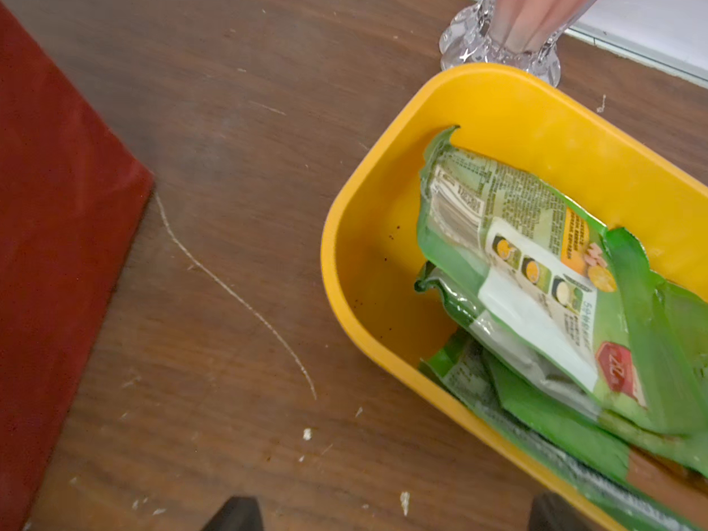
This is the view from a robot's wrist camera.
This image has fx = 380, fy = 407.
Prompt: Find the distance between the surface at (1, 234) and the camera.
Response: approximately 0.146 m

Prompt: Range to the surface at (54, 215)?
Response: approximately 0.169 m

Prompt: How far away does the surface at (248, 505) sit from the point where this was shot?
Response: approximately 0.086 m

Prompt: Which sits further from the lens, the surface at (107, 12) or the surface at (183, 441)?
Response: the surface at (107, 12)

Prompt: Is the separation between the surface at (462, 303) and the camera under 0.1 m? Answer yes or no.
Response: no

Prompt: Depth reading at the surface at (304, 530)?
Response: approximately 0.178 m

Prompt: Can you measure the surface at (107, 12) to the surface at (248, 505)?
Response: approximately 0.331 m

